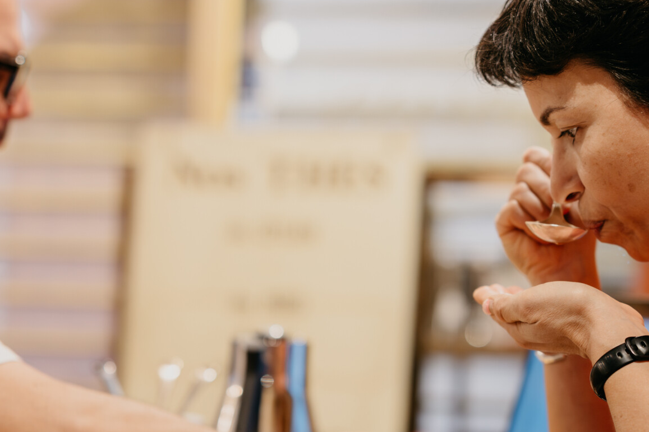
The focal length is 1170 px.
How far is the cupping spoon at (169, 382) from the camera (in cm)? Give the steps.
Edge pixels: (176, 358), (159, 407)
Real size parallel to the image plane ~ 9.7 cm
Size in pixels = sqrt((176 - 159)**2 + (407 - 358)**2) = 52 px
Depth = focal length * real size / size in pixels = 1170 * 9.7 / 52 = 218.2 cm
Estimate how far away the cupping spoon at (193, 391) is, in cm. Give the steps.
Edge pixels: (214, 369), (176, 412)
Real size parallel to the image plane ~ 10.7 cm
Size in pixels = sqrt((214 - 176)**2 + (412 - 369)**2) = 57 px
Depth = focal length * real size / size in pixels = 1170 * 10.7 / 57 = 219.6 cm
